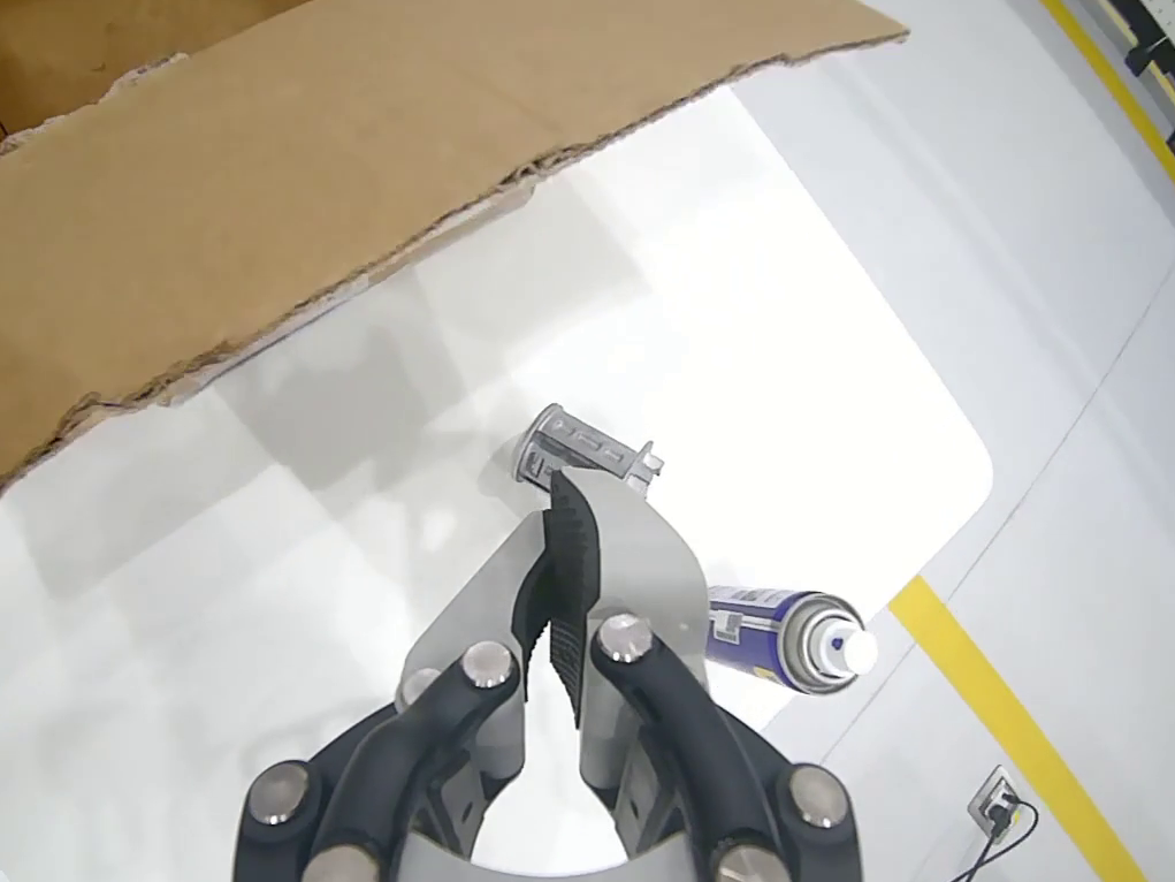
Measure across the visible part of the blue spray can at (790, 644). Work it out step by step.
True span ≈ 4.0 cm
Endpoints: (788, 688), (794, 591)
Span in pixels = √((794 − 788)² + (688 − 591)²) = 97 px
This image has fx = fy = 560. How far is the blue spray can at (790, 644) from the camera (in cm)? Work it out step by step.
Depth = focal length × true span / span in pixels = 560 × 4.0 / 97 = 23.1 cm
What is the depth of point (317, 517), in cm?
28.8
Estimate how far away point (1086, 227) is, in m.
1.324
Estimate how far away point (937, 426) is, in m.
0.371
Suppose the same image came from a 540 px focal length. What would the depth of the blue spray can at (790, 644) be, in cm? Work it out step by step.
Depth = focal length × true span / span in pixels = 540 × 4.0 / 97 = 22.3 cm
